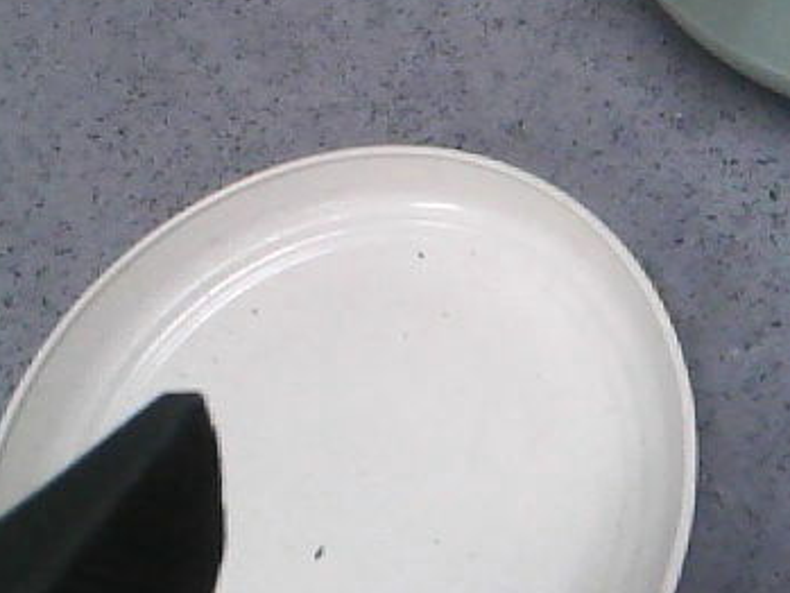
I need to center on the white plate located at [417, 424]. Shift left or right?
Left
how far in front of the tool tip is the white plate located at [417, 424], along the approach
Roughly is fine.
17 cm
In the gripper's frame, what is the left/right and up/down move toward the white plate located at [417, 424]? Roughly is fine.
Left: 3 cm, down: 11 cm
